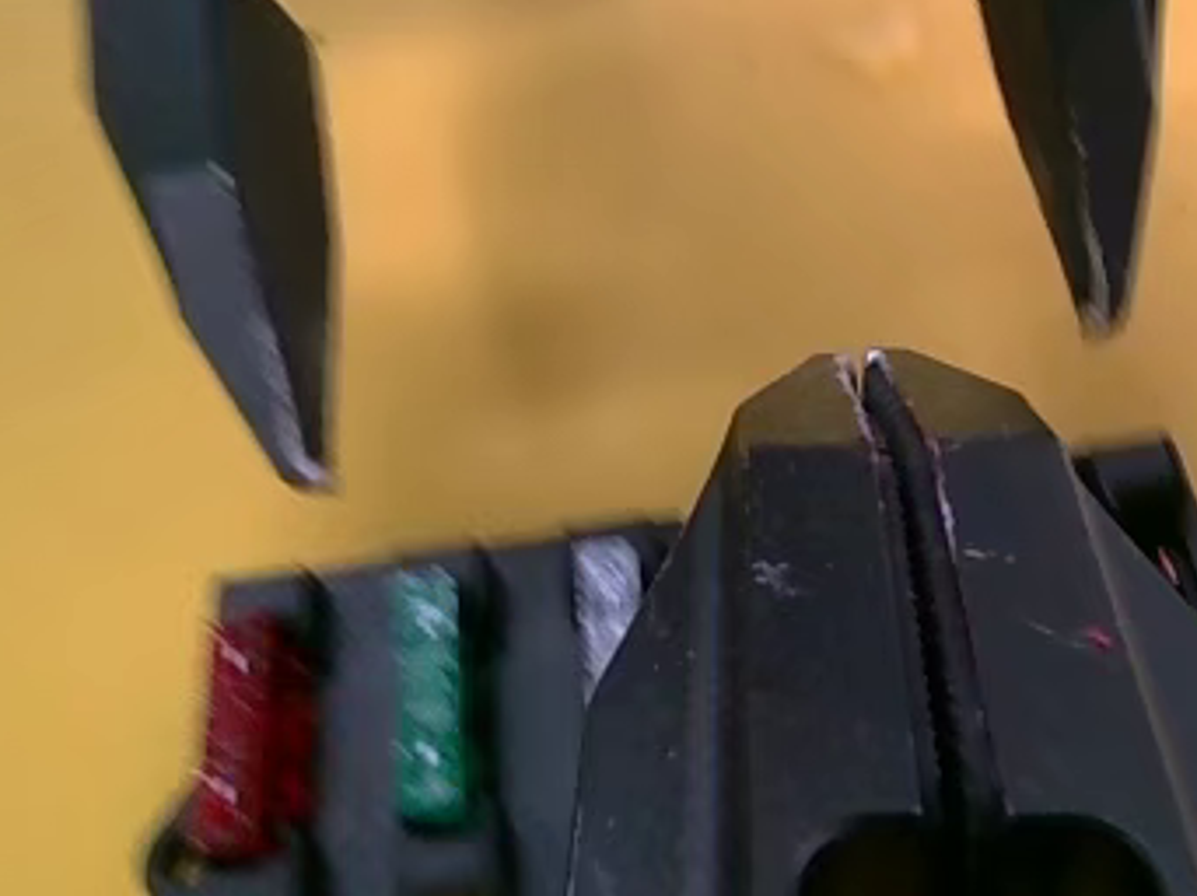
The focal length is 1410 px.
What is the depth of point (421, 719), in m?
0.12
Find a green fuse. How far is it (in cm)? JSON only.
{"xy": [432, 635], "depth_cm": 12.2}
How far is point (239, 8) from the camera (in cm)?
13.1
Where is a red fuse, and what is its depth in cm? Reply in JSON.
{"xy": [260, 740], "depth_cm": 12.0}
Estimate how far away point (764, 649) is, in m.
0.06
